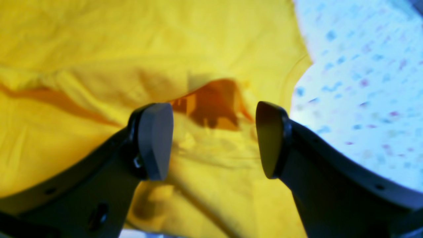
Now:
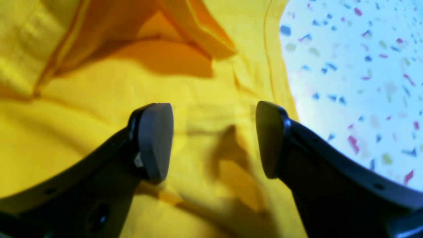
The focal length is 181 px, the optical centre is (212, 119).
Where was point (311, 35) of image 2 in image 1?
[318, 100]
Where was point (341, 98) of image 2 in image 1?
hidden
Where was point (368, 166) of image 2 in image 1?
hidden
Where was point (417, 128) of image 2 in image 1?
hidden
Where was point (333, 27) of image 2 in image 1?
[338, 96]
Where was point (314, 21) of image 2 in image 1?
[324, 88]
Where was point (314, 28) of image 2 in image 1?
[322, 94]
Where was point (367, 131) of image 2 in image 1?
hidden
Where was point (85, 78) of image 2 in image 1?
hidden
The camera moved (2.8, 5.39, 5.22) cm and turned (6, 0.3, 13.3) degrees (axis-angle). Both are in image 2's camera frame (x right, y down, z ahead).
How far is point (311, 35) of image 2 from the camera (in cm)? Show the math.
In image 1: (318, 100)
Lens distortion: small
Without the rotation = (318, 100) rotated by (-6, -0.3, -13.3) degrees = (311, 96)
Shift in y = 96 - 35 = 61 px
Pixels from centre = 96 - 119 = -23 px
Depth = (focal length * move down - pixels from centre * move ahead) / shift = (181 * 5.39 - (-23) * 5.22) / 61 = (975.59 - (-120.06)) / 61 = 1095.65 / 61 = 18.0 cm
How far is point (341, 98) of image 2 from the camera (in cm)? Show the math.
In image 1: hidden, so can't triangulate
Estimated depth ~ 16.1 cm
